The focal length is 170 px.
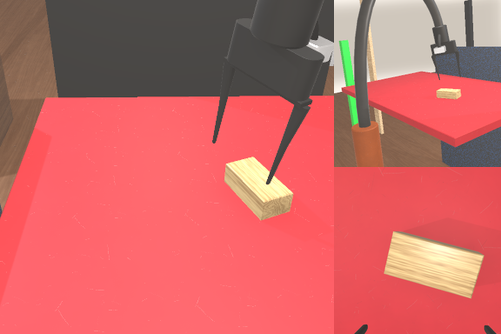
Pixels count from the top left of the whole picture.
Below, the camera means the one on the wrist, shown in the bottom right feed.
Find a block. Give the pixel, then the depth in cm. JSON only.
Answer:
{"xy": [433, 264], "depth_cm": 17.8}

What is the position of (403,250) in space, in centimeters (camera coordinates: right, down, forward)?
(-1.5, -0.1, 18.2)

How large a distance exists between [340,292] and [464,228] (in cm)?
19.0

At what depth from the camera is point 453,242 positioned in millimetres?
206

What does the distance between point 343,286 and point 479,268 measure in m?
0.183

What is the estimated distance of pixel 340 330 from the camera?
0.811 ft

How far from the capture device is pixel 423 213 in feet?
0.682

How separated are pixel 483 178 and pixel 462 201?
3.5 centimetres

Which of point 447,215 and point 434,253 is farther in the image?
point 447,215

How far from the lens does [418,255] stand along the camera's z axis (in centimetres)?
18.0

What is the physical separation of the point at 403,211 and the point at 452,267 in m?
0.095

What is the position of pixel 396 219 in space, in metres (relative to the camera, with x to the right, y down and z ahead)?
(-0.026, -0.040, 0.215)

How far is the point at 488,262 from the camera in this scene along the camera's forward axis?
0.658ft

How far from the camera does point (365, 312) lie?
23.7cm

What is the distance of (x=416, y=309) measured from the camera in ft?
0.734

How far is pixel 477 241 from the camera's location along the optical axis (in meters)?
0.200
